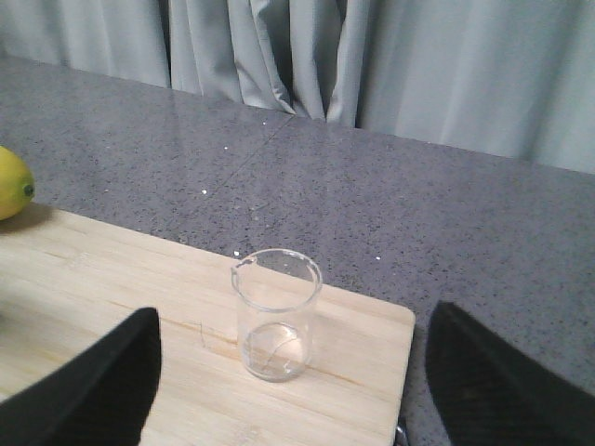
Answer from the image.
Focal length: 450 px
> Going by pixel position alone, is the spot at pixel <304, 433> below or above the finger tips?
below
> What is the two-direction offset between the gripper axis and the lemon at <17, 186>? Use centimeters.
left 21.0 centimeters and down 3.1 centimeters
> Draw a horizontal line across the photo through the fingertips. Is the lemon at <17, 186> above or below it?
above
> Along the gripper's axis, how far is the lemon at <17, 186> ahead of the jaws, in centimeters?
about 23.3 centimeters
